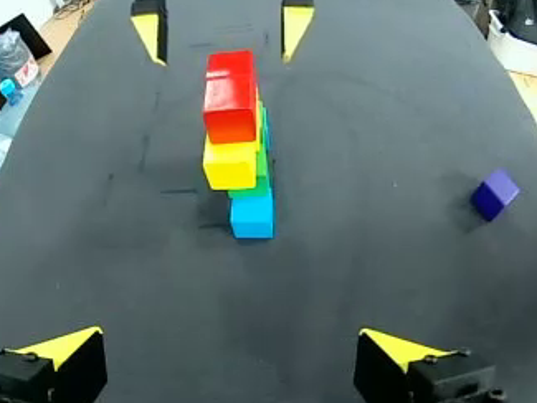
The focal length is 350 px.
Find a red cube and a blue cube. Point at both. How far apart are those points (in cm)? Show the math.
Red cube: pixel (230, 109), depth ≈ 19.9 cm
Blue cube: pixel (251, 212), depth ≈ 26.2 cm
Offset in the image plane ≈ 6.3 cm
Depth offset = 26.2 − 19.9 = 6.3 cm
Distance = √(offset in the image plane² + depth offset²) = √(6.3² + 6.3²) = 8.9 cm
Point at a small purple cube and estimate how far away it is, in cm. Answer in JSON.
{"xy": [498, 190], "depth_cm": 23.2}
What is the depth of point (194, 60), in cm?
42.0
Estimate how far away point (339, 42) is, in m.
0.40
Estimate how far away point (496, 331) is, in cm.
20.5
